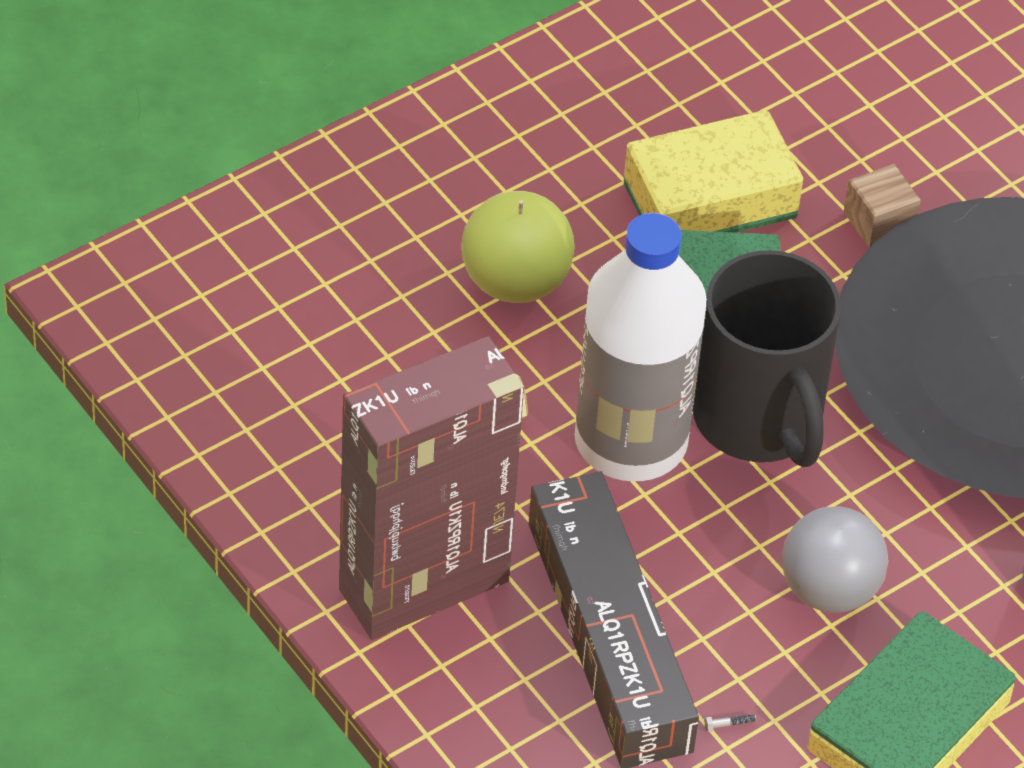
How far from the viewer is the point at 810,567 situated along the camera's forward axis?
2.303 m

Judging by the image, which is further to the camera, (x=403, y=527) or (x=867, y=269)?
(x=867, y=269)

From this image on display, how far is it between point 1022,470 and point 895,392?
0.295ft

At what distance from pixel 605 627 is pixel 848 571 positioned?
14.0 cm

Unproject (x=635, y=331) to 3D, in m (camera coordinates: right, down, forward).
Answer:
(0.068, -0.029, 2.291)

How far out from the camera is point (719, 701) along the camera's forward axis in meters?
2.301

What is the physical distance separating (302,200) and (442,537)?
323 millimetres

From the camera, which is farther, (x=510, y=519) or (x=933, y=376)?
(x=933, y=376)

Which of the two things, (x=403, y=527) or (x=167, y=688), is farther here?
(x=167, y=688)

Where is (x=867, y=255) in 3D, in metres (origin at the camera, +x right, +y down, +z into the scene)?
(0.213, -0.077, 2.482)

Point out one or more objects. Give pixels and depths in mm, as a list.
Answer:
- sponge (716,175): 2492 mm
- bolt (728,721): 2286 mm

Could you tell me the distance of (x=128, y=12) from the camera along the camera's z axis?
3513mm

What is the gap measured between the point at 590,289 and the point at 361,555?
0.650 ft

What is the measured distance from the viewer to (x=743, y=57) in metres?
2.604

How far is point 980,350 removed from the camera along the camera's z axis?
2.460 meters

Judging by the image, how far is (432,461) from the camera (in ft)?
7.257

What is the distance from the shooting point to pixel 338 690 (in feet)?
7.526

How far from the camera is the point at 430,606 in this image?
2320 millimetres
